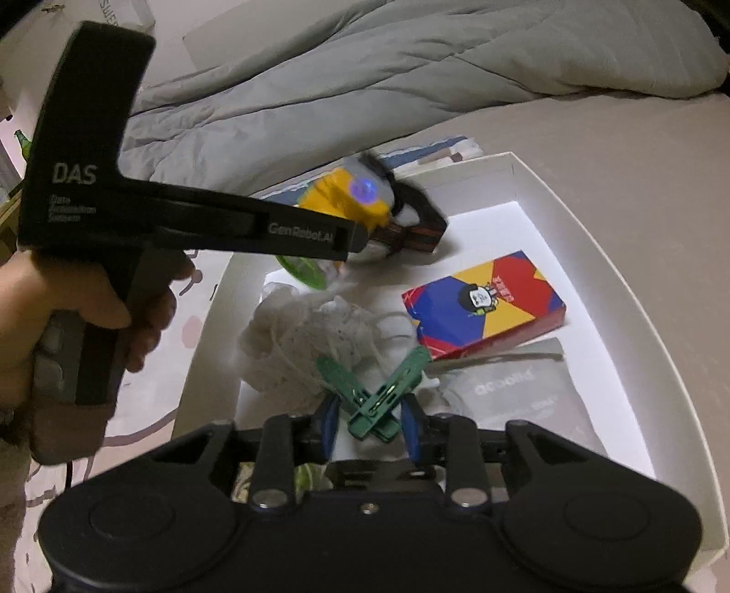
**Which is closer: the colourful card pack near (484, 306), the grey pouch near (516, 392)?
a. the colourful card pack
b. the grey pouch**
b

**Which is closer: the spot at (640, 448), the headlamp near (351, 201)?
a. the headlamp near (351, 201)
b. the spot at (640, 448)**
b

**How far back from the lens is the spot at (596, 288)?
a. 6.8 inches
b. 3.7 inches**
a

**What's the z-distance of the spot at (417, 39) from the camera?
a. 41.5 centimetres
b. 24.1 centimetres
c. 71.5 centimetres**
a

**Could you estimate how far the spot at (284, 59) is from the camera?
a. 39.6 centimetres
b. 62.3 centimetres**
b

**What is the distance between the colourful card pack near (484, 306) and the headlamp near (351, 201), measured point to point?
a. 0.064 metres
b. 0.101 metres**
b

